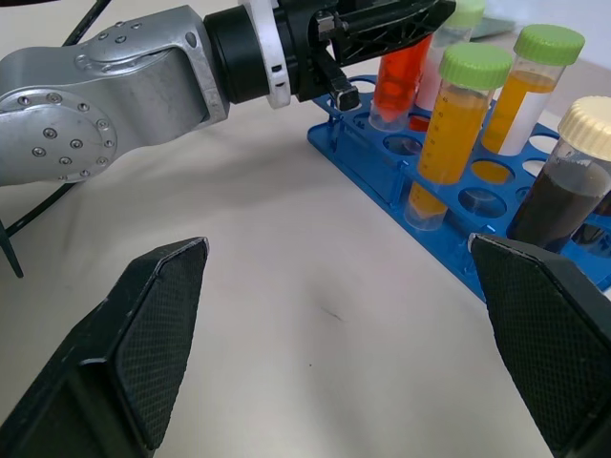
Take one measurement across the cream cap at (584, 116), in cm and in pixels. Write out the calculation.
Physical size ≈ 2.4 cm
Edges: (584, 97), (584, 152)
Apparent size = 152 - 97 = 55 px
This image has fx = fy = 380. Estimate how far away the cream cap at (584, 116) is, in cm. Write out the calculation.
Distance from the camera = focal length * physical size / apparent size = 380 * 2.4 / 55 = 16.6 cm
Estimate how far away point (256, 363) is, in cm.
18.8
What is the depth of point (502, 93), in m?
0.241
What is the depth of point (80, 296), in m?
0.212
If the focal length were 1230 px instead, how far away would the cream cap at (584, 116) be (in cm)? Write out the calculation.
Distance from the camera = focal length * physical size / apparent size = 1230 * 2.4 / 55 = 53.7 cm
